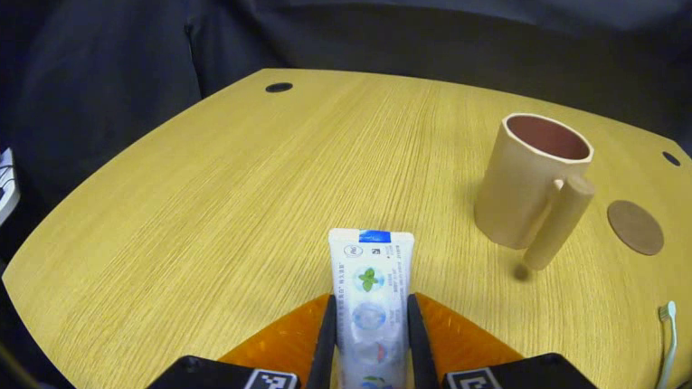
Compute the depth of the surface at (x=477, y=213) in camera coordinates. Close to 21.9 centimetres.
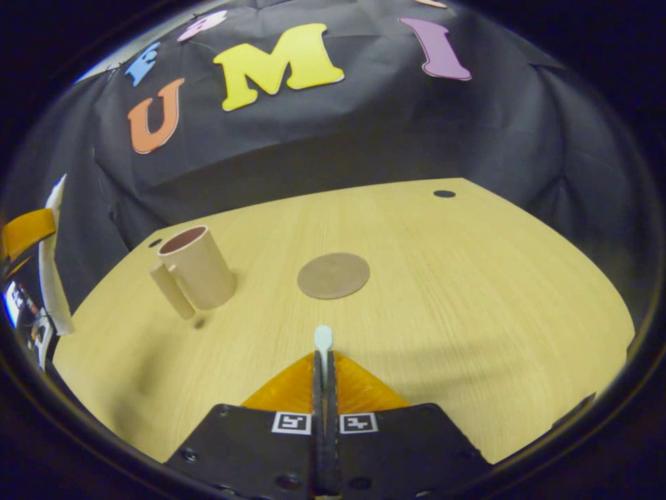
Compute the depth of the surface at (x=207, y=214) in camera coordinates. Close to 65.5 centimetres.
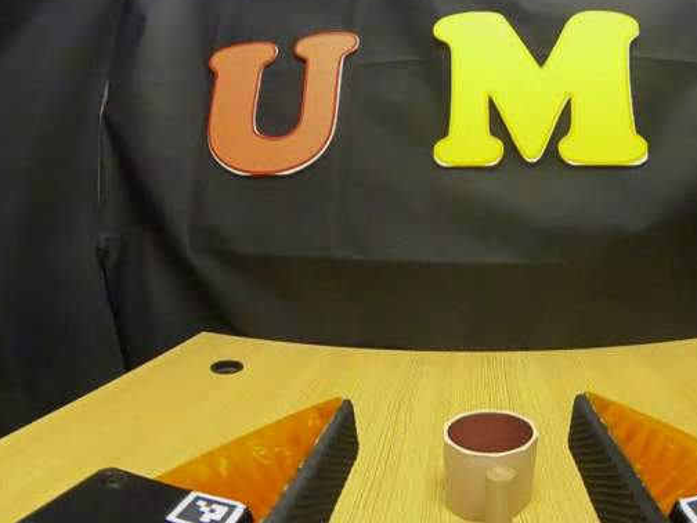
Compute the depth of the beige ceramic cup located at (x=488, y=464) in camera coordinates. Close to 27.1 centimetres.
